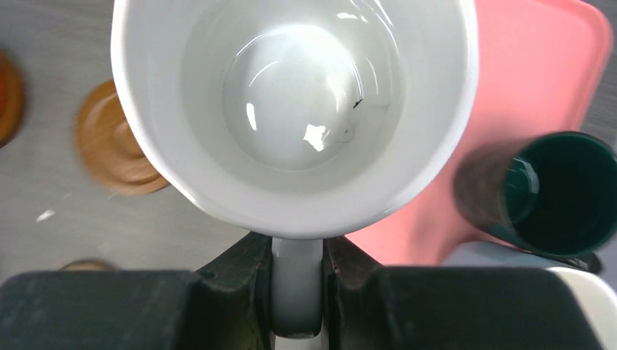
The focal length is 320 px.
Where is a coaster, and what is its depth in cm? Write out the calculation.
Location: (114, 160)
Opposite edges: (85, 99), (137, 194)
Size in pixels = √((137 - 85)² + (194 - 99)²) = 108 px
Real size ≈ 9.9 cm
Depth = focal length · real size / size in pixels = 320 · 9.9 / 108 = 29.3 cm
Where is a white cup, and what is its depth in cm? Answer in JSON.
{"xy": [296, 100], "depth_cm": 13.3}
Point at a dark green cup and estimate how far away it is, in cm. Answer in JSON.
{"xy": [536, 184], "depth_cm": 28.3}
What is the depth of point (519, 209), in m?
0.29
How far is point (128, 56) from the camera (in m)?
0.07
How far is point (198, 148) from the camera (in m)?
0.10
